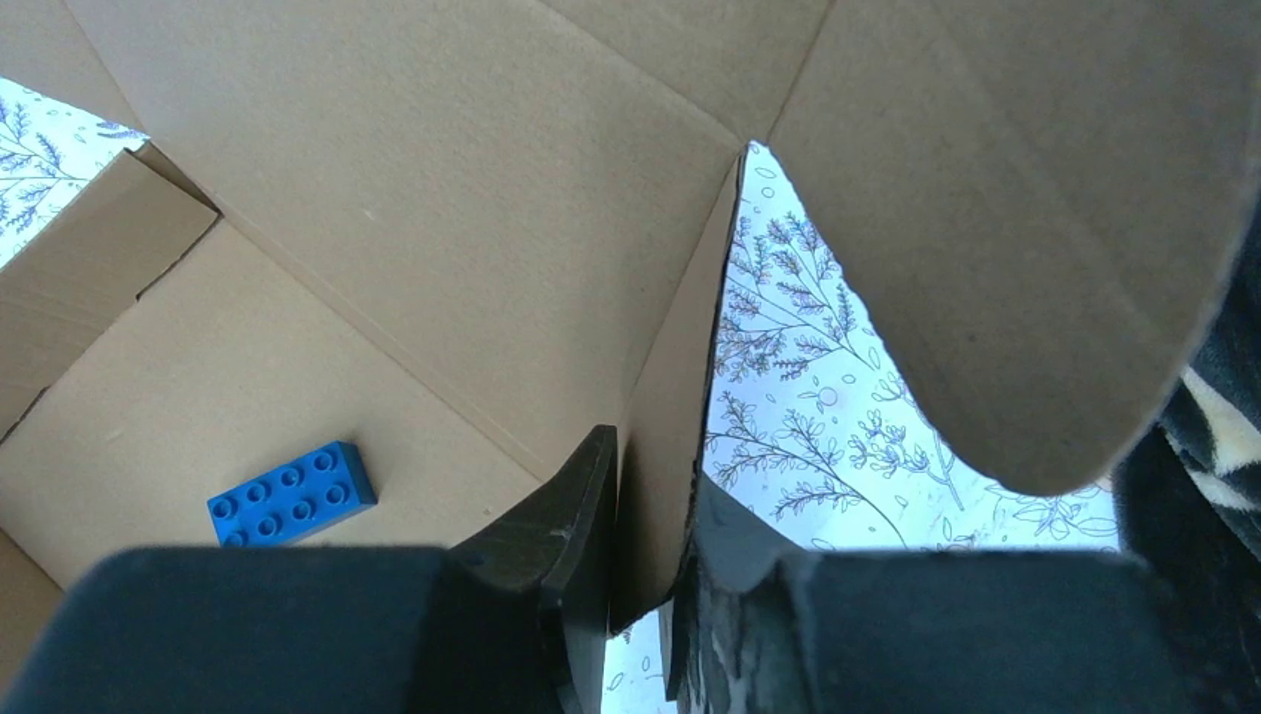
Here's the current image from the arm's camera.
[request] Pushing the box at pixel column 439, row 298 rightward: does that bring it nearer the image centre? Return JSON.
[reply] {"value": "yes"}
[request] Which side of the box at pixel column 439, row 298 do I nudge, right or left, so it ends up closer to the middle of the image? Return JSON.
[reply] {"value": "left"}
